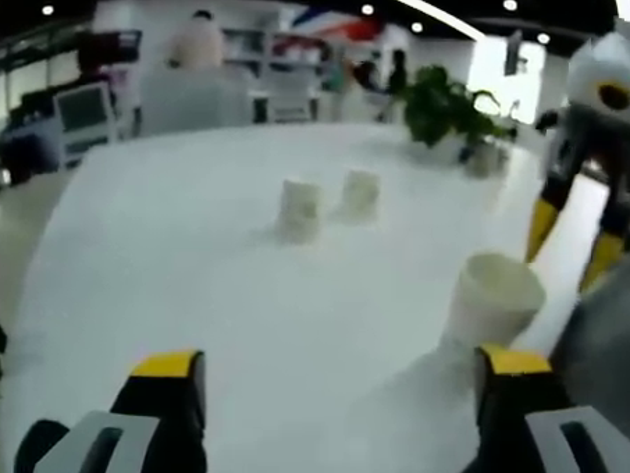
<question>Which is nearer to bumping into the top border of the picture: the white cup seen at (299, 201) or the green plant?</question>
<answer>the green plant</answer>
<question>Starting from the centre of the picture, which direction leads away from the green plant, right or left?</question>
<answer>left</answer>
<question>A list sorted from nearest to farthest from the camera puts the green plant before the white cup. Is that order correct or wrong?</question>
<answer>wrong</answer>
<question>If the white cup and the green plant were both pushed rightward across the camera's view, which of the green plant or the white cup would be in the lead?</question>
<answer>the green plant</answer>
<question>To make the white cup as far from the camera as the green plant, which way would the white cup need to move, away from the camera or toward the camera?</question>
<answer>away from the camera</answer>
